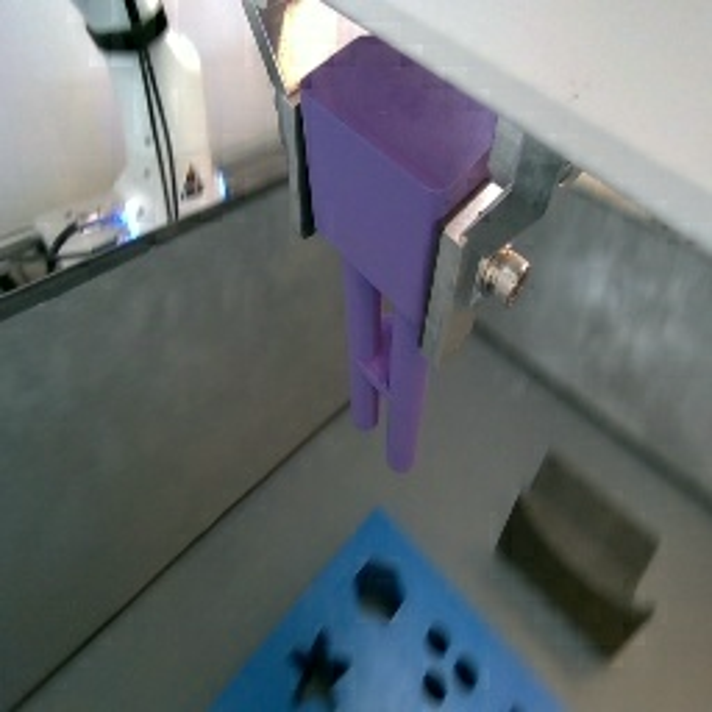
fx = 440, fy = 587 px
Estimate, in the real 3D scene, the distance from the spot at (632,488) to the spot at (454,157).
52.4 cm.
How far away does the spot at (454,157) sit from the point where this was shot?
11.1 cm.
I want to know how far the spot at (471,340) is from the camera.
63.8 cm.
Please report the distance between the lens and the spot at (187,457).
42.0 cm.
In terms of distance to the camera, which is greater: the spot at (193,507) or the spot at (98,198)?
The spot at (98,198).
